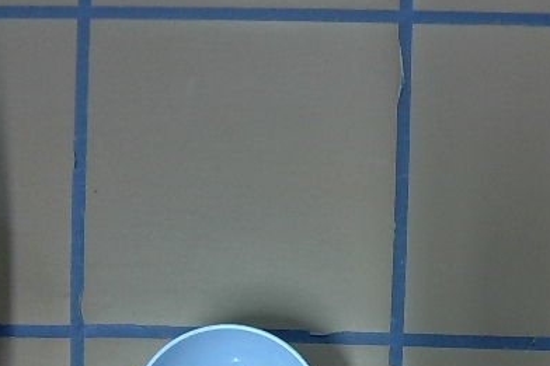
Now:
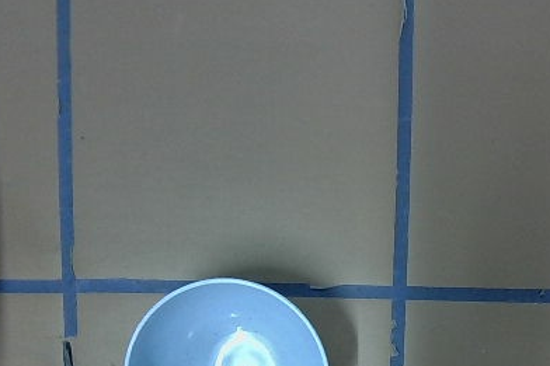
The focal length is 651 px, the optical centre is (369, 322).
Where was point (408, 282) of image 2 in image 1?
[406, 329]
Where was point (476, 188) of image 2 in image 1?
[470, 240]
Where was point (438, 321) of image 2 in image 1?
out of view
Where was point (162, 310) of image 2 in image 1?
[166, 355]
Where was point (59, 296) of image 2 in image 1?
[67, 341]
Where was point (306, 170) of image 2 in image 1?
[308, 222]
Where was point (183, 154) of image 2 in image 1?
[190, 207]
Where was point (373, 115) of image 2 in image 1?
[372, 171]
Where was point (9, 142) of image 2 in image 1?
[25, 193]
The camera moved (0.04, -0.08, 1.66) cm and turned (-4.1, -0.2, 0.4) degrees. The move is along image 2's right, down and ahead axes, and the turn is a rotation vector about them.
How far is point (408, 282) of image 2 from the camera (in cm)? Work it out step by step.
Match in image 1: (406, 329)
Lens distortion: small
Corrected for the turn = (406, 329) rotated by (4.1, 0.2, -0.4) degrees = (408, 282)
Shift in x = 408 − 408 = 0 px, too small to triangulate
Depth by eye ≈ 46.9 cm
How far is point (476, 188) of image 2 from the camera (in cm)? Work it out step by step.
Match in image 1: (470, 240)
Lens distortion: small
Corrected for the turn = (470, 240) rotated by (4.1, 0.2, -0.4) degrees = (473, 191)
Shift in x = 473 − 476 = -3 px, too small to triangulate
Depth by eye ≈ 45.8 cm
